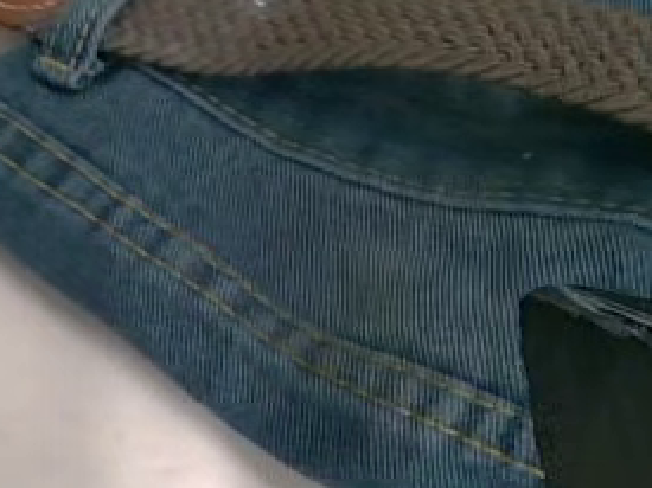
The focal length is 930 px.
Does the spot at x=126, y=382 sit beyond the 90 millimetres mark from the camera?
Yes.

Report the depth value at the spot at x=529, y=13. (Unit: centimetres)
18.4 centimetres.

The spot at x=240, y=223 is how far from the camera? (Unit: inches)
6.9 inches.

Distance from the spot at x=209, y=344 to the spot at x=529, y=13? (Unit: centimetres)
8.7 centimetres.

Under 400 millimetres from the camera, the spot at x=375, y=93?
Yes.

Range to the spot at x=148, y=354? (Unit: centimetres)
16.7 centimetres.

